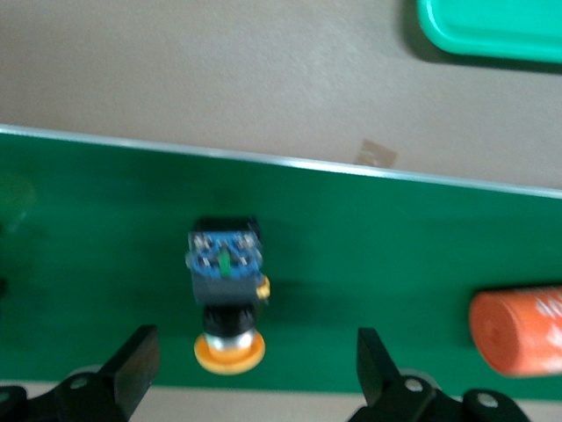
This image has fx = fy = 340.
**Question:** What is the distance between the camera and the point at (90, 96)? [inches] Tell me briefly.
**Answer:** The point at (90, 96) appears at a camera distance of 9.0 inches.

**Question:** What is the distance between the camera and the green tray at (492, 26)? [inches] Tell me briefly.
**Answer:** The green tray at (492, 26) appears at a camera distance of 9.3 inches.

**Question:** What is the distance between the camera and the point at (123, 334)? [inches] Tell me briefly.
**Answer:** The point at (123, 334) appears at a camera distance of 7.9 inches.

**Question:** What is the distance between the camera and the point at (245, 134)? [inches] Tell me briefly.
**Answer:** The point at (245, 134) appears at a camera distance of 9.6 inches.

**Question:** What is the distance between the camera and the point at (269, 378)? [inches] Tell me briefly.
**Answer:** The point at (269, 378) appears at a camera distance of 8.5 inches.

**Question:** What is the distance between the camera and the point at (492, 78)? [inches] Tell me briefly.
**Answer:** The point at (492, 78) appears at a camera distance of 9.7 inches.

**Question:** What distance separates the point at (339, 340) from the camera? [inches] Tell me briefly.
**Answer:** The estimated depth of the point at (339, 340) from the camera is 8.4 inches.

